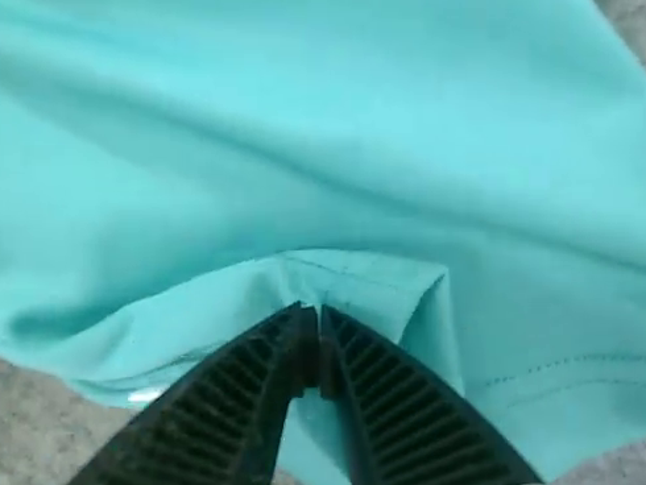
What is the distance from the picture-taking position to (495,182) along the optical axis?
0.132m

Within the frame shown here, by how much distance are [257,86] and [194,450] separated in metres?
0.076

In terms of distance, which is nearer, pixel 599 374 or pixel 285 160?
pixel 285 160

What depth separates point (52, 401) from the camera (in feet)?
0.631

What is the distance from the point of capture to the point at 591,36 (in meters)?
0.121

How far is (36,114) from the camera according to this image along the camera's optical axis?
0.455ft

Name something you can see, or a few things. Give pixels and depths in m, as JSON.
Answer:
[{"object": "teal shirt", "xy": [335, 132], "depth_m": 0.132}]

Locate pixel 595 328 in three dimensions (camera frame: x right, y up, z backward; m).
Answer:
(0.071, -0.022, -0.152)

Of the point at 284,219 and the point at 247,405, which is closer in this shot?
the point at 247,405

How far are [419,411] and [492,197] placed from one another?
57 mm

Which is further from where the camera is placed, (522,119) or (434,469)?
(522,119)

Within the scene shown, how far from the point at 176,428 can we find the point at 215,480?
1.3 cm

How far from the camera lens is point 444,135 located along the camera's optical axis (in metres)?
0.131

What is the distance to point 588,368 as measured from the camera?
0.159 m

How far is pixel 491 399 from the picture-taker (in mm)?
166

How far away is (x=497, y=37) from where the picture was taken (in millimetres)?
123

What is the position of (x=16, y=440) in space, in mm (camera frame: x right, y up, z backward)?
(-100, -65, -202)
